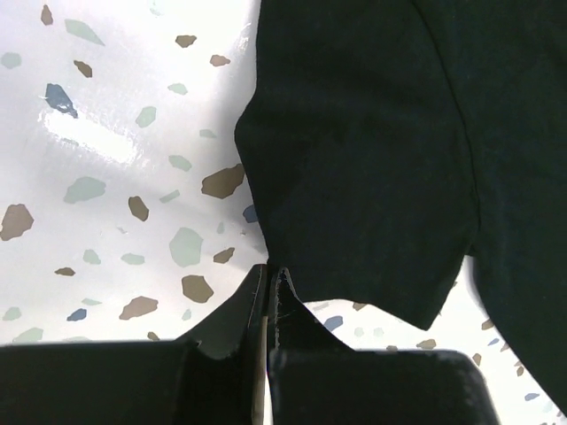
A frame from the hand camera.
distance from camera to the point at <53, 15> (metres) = 0.138
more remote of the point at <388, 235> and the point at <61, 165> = point at <388, 235>
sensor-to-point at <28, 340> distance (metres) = 0.187
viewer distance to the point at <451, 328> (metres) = 0.269
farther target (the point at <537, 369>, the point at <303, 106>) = point at <537, 369>
